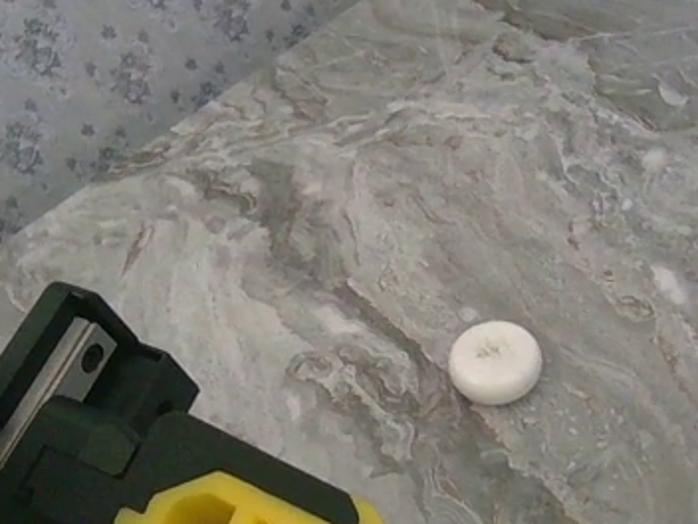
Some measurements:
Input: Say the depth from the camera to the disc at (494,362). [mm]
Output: Approx. 405 mm.
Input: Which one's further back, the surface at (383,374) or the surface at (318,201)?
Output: The surface at (318,201).
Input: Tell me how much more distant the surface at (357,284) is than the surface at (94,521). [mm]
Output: Approx. 375 mm.
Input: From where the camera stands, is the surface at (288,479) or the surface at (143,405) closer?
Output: The surface at (288,479).
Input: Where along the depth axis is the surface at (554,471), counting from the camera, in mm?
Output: Approx. 374 mm.
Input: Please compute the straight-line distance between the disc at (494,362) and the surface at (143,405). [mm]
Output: Approx. 276 mm.
